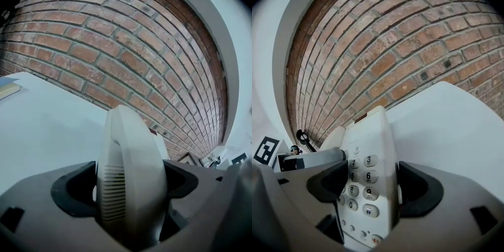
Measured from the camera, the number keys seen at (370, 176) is 7.3 centimeters away.
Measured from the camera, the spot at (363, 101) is 34.3 centimeters away.
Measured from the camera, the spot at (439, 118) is 14.9 centimeters away.
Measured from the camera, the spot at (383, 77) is 25.9 centimeters away.
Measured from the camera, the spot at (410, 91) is 27.3 centimeters away.
